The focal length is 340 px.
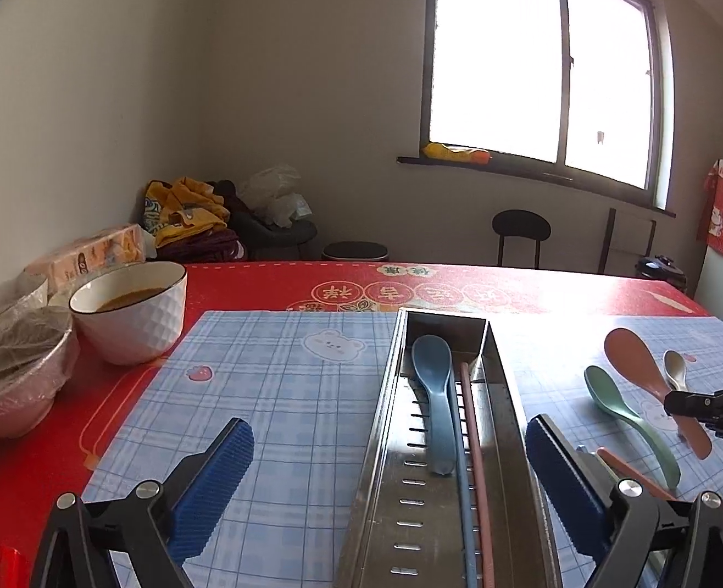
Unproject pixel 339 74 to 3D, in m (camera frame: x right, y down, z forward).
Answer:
(-0.098, -0.826, 1.078)

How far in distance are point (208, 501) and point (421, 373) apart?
0.227m

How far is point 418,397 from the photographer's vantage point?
26.6cm

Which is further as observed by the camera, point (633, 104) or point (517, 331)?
point (633, 104)

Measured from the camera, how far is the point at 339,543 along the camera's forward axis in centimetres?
14.7

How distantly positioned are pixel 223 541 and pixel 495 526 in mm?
157

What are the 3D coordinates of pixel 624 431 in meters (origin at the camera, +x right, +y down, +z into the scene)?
(0.223, 0.114, 0.206)

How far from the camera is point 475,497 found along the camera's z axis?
0.172 m

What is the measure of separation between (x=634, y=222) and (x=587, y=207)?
1.133 ft

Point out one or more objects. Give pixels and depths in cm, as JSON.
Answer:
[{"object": "checked mat", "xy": [280, 396], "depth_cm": 26.5}, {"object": "blue spoon", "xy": [434, 396], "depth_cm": 25.1}, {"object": "tray", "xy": [390, 511], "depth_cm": 16.6}]

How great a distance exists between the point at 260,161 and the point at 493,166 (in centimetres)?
89.5

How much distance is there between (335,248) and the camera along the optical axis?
1.194 metres

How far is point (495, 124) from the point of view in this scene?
1.267 meters

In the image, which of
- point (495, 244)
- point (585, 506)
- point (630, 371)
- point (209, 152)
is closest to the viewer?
point (585, 506)

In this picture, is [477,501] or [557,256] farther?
[557,256]

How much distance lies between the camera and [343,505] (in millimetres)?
172

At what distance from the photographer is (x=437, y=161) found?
1.189 meters

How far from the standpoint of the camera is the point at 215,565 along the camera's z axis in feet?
0.408
